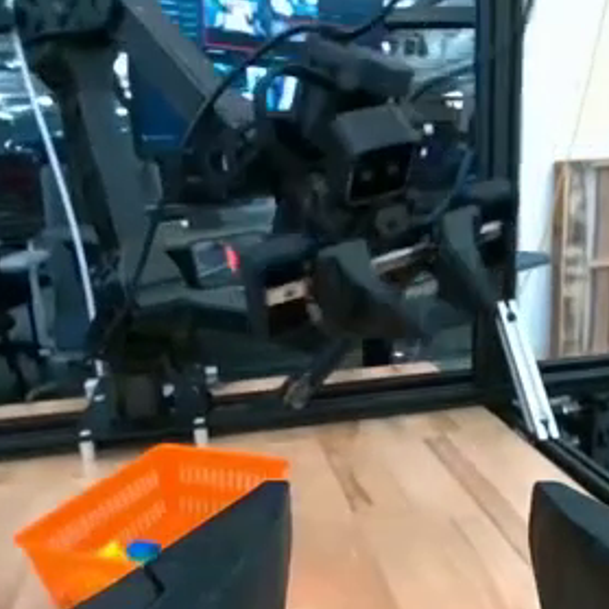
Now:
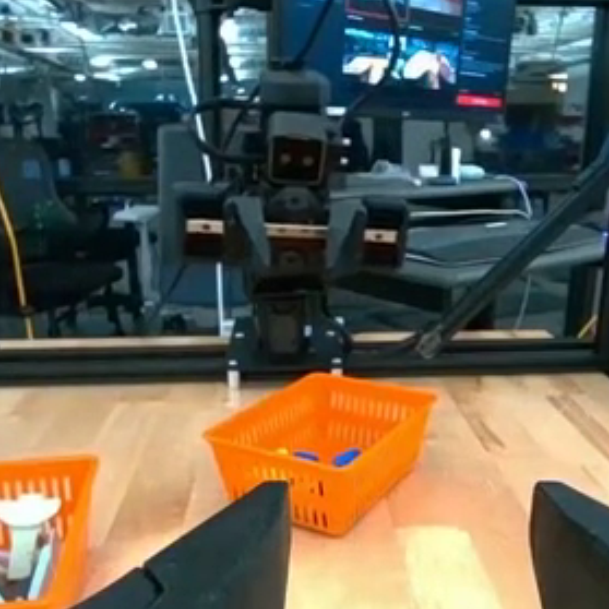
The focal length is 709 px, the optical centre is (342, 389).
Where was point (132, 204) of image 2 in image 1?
[21, 248]
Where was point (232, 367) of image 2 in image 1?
[84, 438]
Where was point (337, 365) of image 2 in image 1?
[200, 425]
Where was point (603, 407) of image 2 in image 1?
[480, 446]
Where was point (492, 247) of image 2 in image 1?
hidden
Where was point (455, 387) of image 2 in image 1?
[328, 436]
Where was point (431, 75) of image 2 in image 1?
hidden
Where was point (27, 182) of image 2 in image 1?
out of view
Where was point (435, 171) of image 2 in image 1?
hidden
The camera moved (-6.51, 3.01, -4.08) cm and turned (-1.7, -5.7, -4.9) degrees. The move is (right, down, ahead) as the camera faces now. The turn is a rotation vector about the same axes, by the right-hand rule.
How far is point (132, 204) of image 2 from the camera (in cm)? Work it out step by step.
In image 1: (21, 248)
Lens distortion: small
Corrected for the turn = (21, 248) rotated by (1.7, 5.7, 4.9) degrees = (114, 209)
Disparity in x = 114 − 132 = -18 px
Pixels from centre = 114 − 342 = -228 px
Depth = (focal length × move right − pixels from centre × move ahead) ÷ disparity = (709 × (-6.51) − (-228) × (-4.08)) ÷ (-18) = (-4615.59 − 930.24) ÷ (-18) = -5545.83 ÷ (-18) = 308.1 cm
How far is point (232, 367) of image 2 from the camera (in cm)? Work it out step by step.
In image 1: (84, 438)
Lens distortion: small
Corrected for the turn = (84, 438) rotated by (1.7, 5.7, 4.9) degrees = (159, 397)
Disparity in x = 159 − 232 = -73 px
Pixels from centre = 159 − 342 = -183 px
Depth = (focal length × move right − pixels from centre × move ahead) ÷ disparity = (709 × (-6.51) − (-183) × (-4.08)) ÷ (-73) = (-4615.59 − 746.64) ÷ (-73) = -5362.23 ÷ (-73) = 73.5 cm
